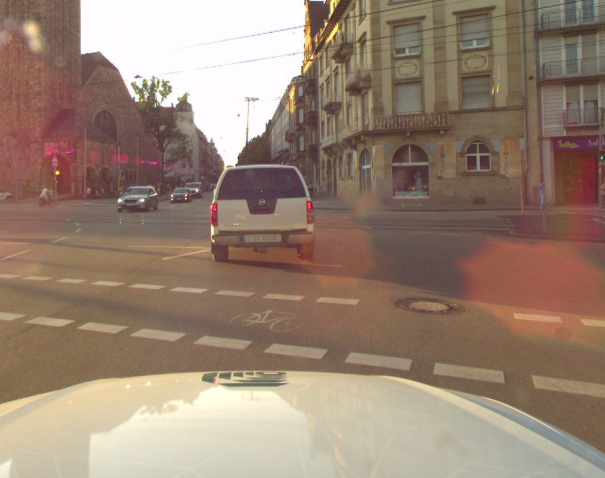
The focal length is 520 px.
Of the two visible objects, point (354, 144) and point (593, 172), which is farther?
point (593, 172)

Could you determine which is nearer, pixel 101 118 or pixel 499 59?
pixel 499 59

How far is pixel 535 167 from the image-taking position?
102 feet

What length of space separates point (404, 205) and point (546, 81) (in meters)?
10.4

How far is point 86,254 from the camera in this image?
36.0ft

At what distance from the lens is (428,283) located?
7.81 meters

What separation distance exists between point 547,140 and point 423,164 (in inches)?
266

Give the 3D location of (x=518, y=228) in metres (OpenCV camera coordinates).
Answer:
(6.36, -0.41, 16.64)

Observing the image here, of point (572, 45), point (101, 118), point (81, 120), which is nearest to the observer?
point (572, 45)

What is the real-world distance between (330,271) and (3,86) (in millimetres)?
62350

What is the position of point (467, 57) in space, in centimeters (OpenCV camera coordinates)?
(970, -1079, 3146)

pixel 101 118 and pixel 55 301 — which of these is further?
pixel 101 118

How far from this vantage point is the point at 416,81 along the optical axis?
106ft

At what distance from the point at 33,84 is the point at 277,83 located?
46616 millimetres

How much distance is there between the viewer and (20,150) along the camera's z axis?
55712mm

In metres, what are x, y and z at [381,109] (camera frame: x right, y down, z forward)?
(4.85, -8.21, 33.15)

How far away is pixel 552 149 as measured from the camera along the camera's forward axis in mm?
30947

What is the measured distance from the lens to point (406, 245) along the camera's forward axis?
12.1m

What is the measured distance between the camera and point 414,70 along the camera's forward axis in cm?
3246

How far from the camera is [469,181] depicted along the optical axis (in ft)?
106

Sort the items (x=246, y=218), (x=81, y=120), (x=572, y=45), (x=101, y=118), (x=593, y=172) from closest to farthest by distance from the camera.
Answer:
(x=246, y=218)
(x=572, y=45)
(x=593, y=172)
(x=81, y=120)
(x=101, y=118)

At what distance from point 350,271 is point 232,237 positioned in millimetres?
1992

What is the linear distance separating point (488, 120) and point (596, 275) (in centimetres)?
2496
